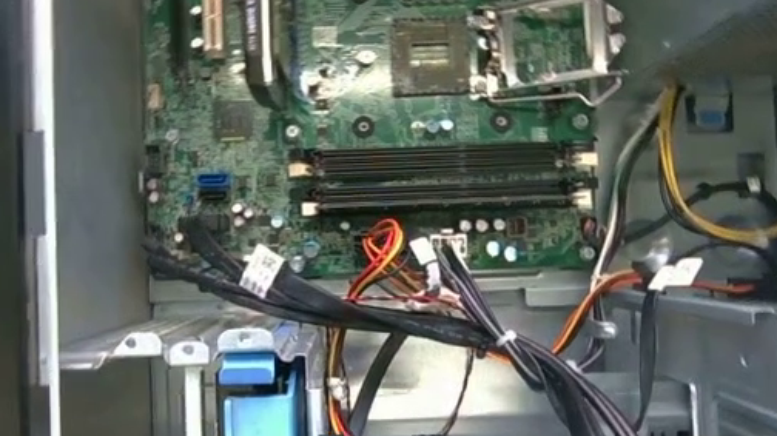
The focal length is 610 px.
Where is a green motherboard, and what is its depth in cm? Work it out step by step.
Pixel: (366, 56)
Opposite edges: (147, 63), (600, 63)
Size in pixels = 600 - 147 = 453 px
Real size ≈ 24.2 cm
Distance = focal length * real size / size in pixels = 610 * 24.2 / 453 = 32.6 cm
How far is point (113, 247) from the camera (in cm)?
28.3
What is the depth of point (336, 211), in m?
0.322
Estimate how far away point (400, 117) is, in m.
0.335
